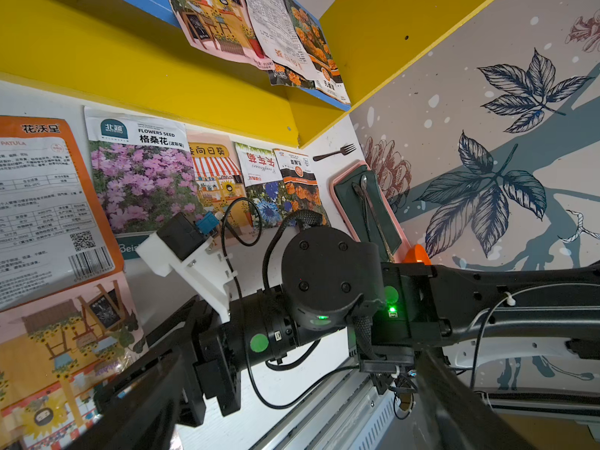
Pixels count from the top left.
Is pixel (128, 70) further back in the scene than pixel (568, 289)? yes
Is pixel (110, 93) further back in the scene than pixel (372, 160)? no
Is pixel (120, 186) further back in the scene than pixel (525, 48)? no
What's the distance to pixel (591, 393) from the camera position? 0.593 metres
